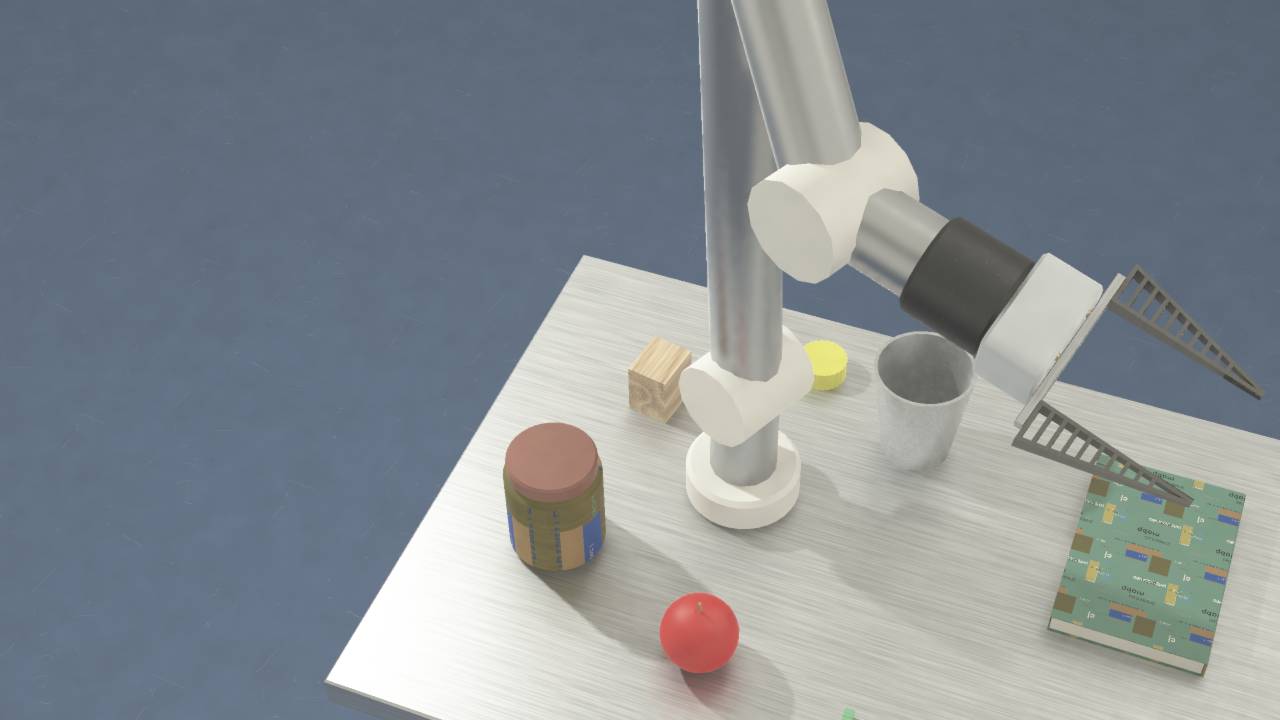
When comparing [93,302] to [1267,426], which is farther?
[93,302]

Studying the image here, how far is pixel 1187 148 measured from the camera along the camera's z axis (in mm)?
3145

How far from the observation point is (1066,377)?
9.131 ft

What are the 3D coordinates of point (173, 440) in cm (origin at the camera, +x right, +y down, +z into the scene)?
(-70.3, 12.1, 272.9)

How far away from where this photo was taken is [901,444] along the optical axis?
1.516 m

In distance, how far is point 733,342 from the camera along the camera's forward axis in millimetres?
1369

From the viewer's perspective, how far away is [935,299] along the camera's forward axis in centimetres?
108.7

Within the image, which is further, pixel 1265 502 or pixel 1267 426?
pixel 1267 426

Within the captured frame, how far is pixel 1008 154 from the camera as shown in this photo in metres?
3.143

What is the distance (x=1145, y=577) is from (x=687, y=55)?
2072 mm

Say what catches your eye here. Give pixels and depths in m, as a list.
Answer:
- book [1149,569]: 1.444 m
- jar [554,496]: 1.404 m

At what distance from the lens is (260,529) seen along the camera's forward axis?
2610 millimetres

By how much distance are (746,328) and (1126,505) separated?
0.375 m

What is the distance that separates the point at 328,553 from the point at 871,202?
1629 millimetres

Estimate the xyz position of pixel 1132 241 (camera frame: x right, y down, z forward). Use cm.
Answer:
(81.2, -19.5, 298.8)

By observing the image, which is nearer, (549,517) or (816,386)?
(549,517)

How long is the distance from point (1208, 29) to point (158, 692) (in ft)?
7.286

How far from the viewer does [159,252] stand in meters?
3.012
